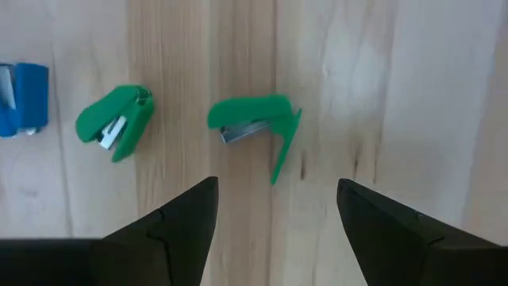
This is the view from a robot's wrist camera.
how far left or right do the fingers have to go to be in line with the small green stapler located at (115,118)
3.1 inches left
left shift needed to align gripper with the blue stapler located at (24,76)? Yes or no?
yes
Camera distance of the blue stapler located at (24,76)?
5.1 inches
fingertips to the small green stapler located at (115,118), forward component along the approach axis only?
1.0 inches
